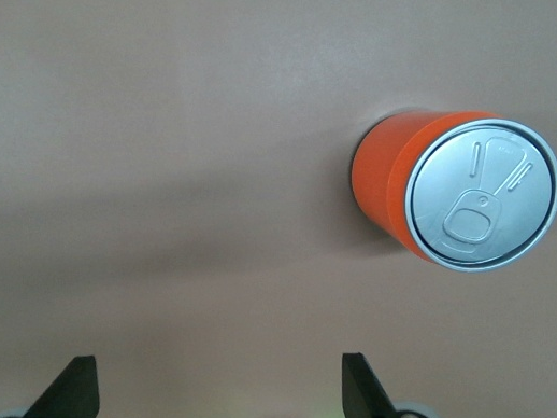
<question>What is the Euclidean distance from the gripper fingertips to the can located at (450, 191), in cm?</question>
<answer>36.9 centimetres away.</answer>
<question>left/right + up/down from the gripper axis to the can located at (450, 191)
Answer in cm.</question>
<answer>Go 23.0 centimetres to the right and 4.5 centimetres up.</answer>
